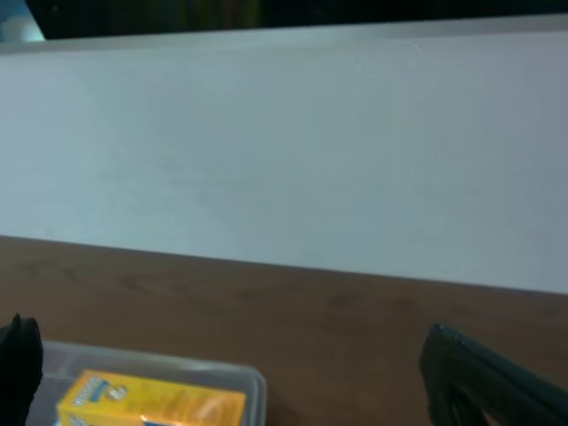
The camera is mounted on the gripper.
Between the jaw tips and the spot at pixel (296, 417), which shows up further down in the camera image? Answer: the spot at pixel (296, 417)
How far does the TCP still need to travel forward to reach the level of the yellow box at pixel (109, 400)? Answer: 13.3 cm
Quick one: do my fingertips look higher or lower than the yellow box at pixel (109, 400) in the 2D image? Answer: higher
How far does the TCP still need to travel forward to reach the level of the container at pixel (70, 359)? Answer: 17.6 cm
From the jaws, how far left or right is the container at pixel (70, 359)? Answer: 14.1 cm to the left
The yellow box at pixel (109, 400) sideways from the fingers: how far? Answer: 9.4 cm to the left
